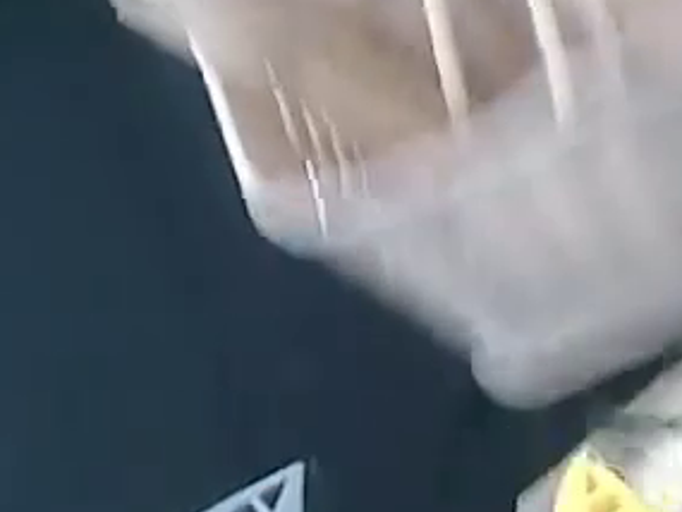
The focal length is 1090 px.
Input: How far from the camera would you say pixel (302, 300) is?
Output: Estimated at 0.367 m.
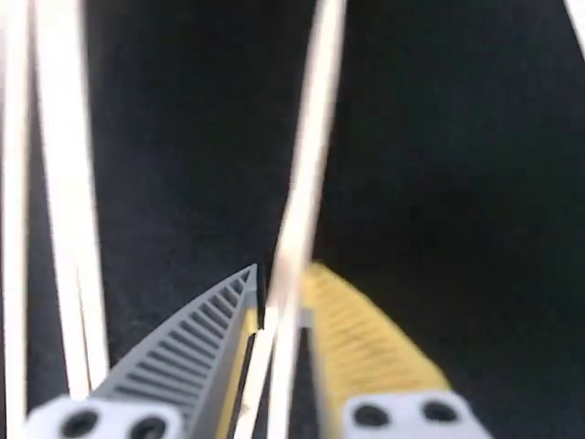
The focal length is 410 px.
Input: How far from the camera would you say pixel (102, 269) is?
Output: Estimated at 0.134 m.
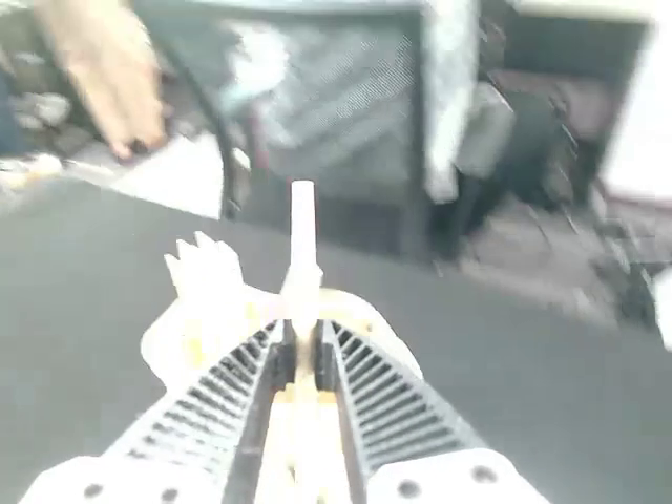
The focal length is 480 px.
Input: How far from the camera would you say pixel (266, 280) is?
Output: Estimated at 0.508 m.
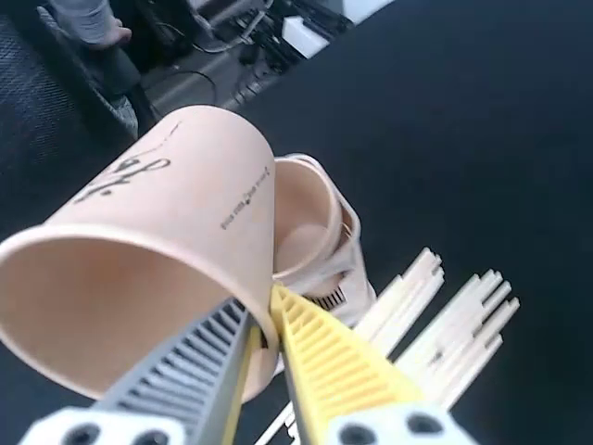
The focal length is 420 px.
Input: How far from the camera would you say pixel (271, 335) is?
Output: Estimated at 0.117 m.
